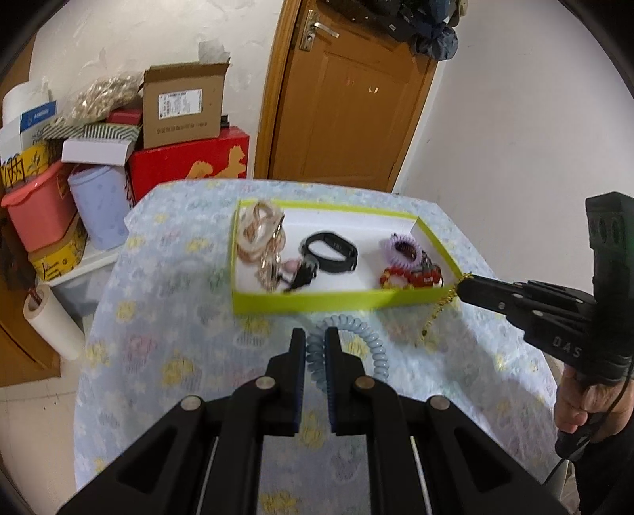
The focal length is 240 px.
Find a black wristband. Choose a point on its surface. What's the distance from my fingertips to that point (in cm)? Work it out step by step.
Where the fingertips would meet: at (313, 335), depth: about 13.1 cm
Black wristband: at (333, 240), depth: about 29.8 cm
Ahead = object depth - fingertip depth = 29.8 - 13.1 = 16.7 cm
Right of the fingertips: about 2.5 cm
Down from the fingertips: about -7.3 cm
Distance = sqrt(ahead^2 + right^2 + down^2) = sqrt(16.7^2 + 2.5^2 + (-7.3)^2) = 18.4 cm
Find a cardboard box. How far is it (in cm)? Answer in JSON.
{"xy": [181, 95], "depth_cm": 47.3}
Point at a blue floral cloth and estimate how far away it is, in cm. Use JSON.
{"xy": [166, 336], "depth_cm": 18.1}
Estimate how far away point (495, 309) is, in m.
0.131
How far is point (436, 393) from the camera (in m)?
0.191
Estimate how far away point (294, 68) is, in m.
0.658
